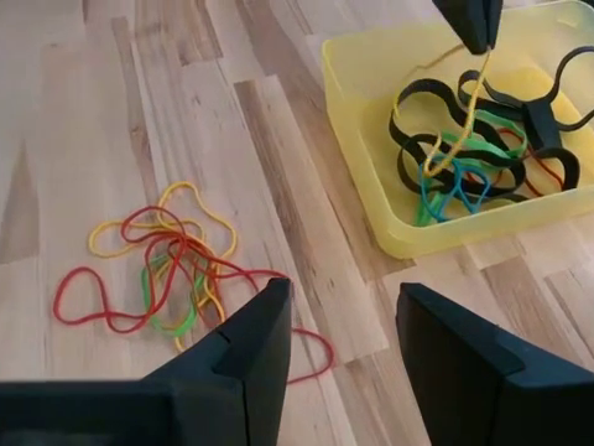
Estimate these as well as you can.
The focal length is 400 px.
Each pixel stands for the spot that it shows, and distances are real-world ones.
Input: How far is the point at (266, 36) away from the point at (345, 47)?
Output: Somewhere around 13.3 centimeters.
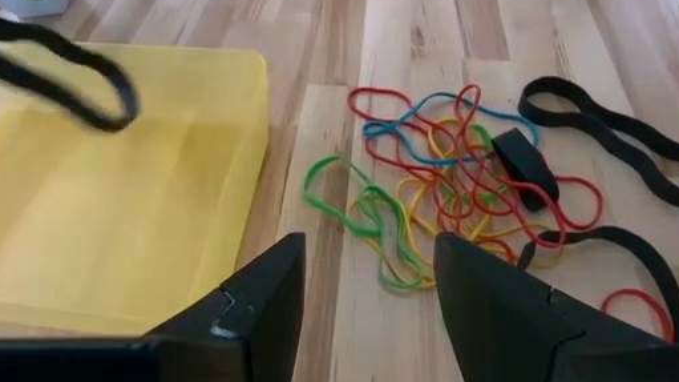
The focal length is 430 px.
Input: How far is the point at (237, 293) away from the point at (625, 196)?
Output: Somewhere around 30.7 centimeters.
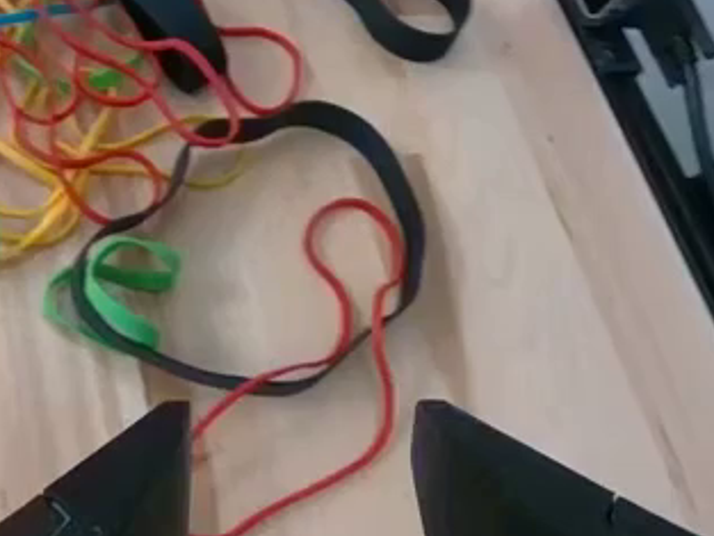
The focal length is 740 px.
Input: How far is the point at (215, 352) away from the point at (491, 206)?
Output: Somewhere around 12.9 centimeters.
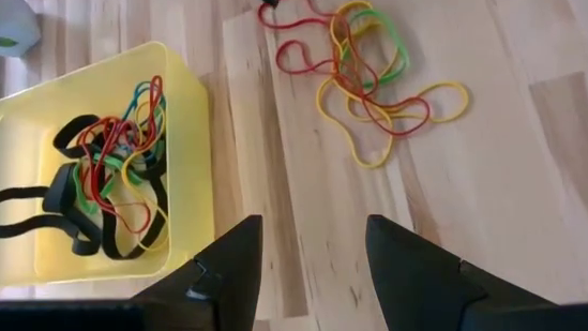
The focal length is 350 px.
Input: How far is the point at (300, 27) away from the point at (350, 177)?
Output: Somewhere around 14.4 centimeters.
